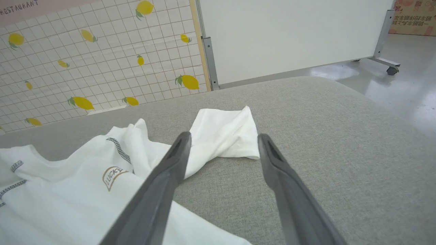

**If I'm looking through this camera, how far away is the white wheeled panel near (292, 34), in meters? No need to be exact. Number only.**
0.97

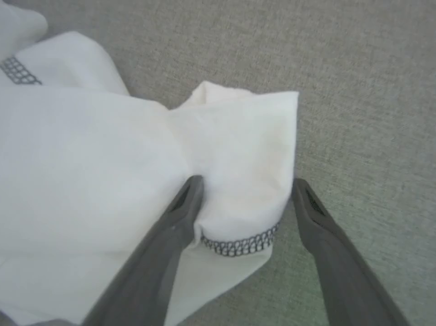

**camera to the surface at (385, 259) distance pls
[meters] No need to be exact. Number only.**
0.09

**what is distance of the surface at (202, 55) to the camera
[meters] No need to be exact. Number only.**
0.10

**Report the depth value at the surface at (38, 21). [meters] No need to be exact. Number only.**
0.12

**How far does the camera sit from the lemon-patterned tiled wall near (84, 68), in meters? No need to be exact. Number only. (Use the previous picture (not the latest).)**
0.78

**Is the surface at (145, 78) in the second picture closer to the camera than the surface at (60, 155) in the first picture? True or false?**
True.

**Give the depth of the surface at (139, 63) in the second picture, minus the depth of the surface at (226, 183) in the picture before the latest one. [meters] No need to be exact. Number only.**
-0.08

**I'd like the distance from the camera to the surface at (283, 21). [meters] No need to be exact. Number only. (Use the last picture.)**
0.10

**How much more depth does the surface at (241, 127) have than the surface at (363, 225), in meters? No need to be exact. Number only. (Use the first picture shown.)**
0.09

